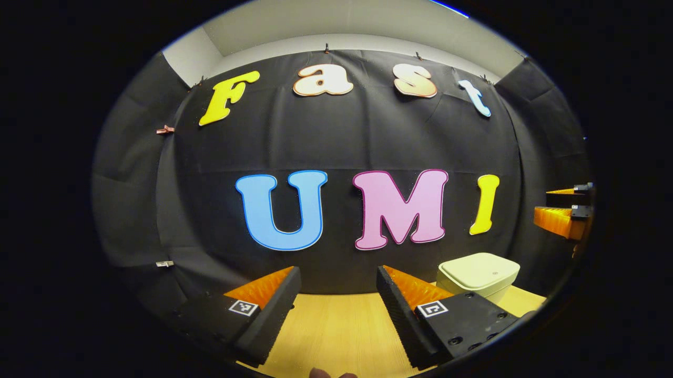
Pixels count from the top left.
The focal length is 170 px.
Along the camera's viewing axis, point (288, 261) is 0.56 m out.
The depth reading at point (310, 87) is 0.50 m.
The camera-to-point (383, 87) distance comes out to 0.50 m.
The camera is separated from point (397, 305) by 0.08 m.
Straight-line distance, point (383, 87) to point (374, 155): 0.33 m.
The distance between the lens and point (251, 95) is 0.50 m.
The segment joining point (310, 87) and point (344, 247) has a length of 0.67 m.
